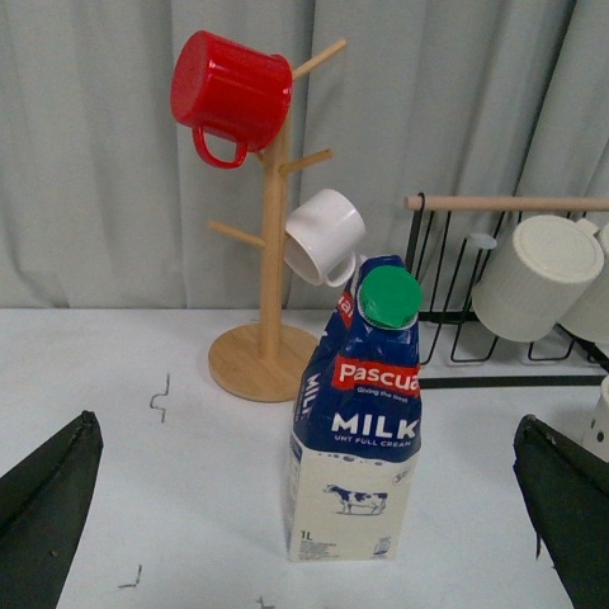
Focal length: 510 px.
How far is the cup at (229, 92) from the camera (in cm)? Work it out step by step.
Physical size: about 8.3 cm
Endpoints: (207, 162), (244, 48)
Size in the image = sqrt((244 - 207)^2 + (162 - 48)^2) = 120 px
Depth = focal length * physical size / size in the image = 510 * 8.3 / 120 = 35.3 cm
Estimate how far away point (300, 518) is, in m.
0.317
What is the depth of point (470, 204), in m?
0.471
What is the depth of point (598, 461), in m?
0.084
